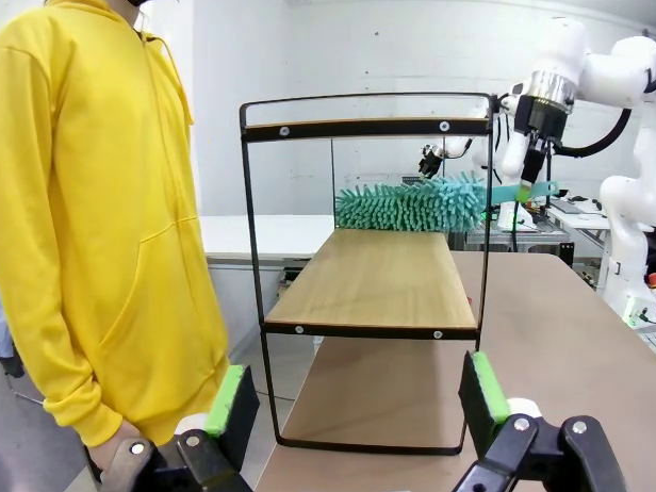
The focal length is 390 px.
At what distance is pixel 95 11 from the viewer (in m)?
0.390

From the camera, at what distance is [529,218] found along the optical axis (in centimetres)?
192.1

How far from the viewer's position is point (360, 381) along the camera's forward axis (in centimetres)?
51.7

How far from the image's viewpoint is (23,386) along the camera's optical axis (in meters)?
1.355

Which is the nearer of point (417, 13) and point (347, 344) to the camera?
point (347, 344)

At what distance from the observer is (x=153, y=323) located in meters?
0.500

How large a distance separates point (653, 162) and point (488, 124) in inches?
31.25

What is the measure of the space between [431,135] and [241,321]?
2134 millimetres

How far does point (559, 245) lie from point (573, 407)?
1.716 metres

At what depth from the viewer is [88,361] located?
422 millimetres

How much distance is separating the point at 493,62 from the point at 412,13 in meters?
0.874

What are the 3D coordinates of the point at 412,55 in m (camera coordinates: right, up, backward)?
(0.775, 1.744, -3.190)

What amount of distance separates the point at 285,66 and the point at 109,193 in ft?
10.673

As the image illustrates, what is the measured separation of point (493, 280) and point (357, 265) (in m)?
0.501

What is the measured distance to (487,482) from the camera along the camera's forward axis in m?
0.073

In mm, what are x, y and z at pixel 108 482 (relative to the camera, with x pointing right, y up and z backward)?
(-56, -60, -73)

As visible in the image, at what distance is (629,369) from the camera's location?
17.91 inches

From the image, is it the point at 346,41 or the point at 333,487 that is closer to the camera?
the point at 333,487

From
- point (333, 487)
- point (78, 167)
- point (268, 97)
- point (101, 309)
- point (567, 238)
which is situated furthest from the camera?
point (268, 97)

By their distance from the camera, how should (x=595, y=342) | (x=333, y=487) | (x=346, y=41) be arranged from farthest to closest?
(x=346, y=41) → (x=595, y=342) → (x=333, y=487)

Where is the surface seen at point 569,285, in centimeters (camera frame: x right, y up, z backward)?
(57.1, -9.2, -78.7)

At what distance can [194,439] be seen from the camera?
9.3 centimetres
